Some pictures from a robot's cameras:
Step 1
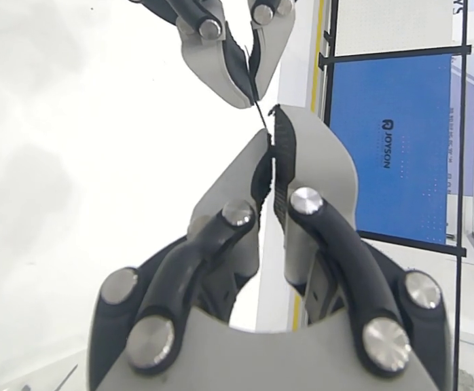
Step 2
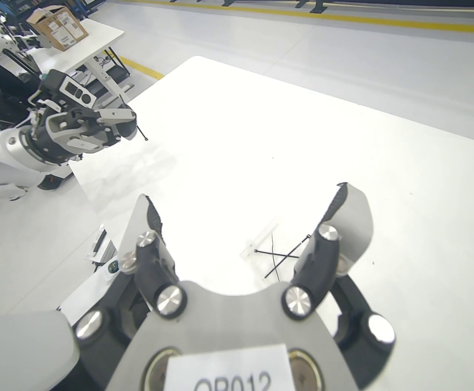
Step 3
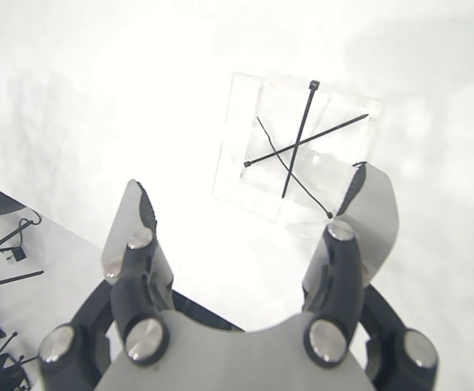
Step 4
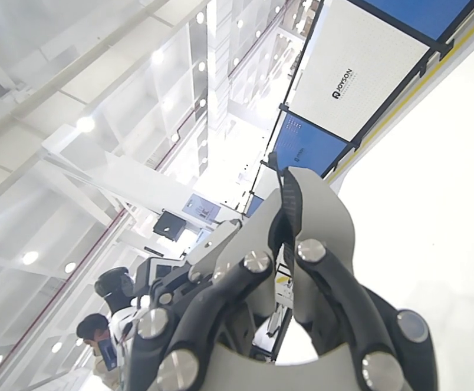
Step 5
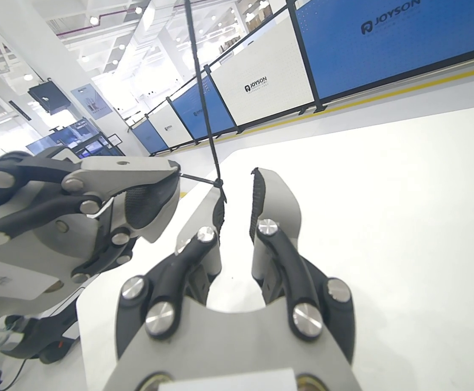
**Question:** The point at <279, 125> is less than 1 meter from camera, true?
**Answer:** no

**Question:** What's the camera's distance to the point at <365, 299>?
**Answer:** 0.177 meters

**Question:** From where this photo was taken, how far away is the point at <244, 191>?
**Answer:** 0.427 meters

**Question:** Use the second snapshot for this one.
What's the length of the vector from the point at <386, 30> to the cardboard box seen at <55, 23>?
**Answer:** 2.558 meters

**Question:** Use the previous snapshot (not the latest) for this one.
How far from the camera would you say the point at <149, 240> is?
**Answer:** 8.207 meters

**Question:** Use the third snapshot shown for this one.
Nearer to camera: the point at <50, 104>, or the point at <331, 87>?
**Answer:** the point at <331, 87>

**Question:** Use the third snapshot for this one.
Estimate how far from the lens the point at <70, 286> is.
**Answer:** 2.319 meters

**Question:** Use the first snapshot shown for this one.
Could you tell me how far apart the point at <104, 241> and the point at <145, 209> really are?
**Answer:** 0.054 meters

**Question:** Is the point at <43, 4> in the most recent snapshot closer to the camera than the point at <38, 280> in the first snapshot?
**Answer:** no

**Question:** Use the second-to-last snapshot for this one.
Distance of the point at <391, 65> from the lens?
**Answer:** 2.161 meters

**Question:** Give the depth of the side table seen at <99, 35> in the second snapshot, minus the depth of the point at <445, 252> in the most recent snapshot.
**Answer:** 0.987 meters

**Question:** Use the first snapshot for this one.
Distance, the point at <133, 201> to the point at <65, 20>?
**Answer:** 0.186 meters

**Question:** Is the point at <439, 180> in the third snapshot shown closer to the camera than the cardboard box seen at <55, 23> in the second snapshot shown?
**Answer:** yes

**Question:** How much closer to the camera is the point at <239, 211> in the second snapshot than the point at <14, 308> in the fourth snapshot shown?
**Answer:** 7.160 meters

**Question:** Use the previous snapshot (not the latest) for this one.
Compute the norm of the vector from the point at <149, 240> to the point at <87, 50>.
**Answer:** 5.028 meters

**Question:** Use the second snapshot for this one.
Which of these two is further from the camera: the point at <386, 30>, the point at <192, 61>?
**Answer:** the point at <386, 30>

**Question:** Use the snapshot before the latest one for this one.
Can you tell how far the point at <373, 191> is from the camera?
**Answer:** 0.440 meters

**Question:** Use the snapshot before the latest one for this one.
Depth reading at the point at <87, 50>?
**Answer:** 7.140 meters

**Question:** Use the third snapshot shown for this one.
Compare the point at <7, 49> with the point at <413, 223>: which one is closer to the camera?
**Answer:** the point at <413, 223>

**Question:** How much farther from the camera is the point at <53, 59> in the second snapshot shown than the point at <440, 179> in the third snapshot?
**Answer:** 1.005 meters

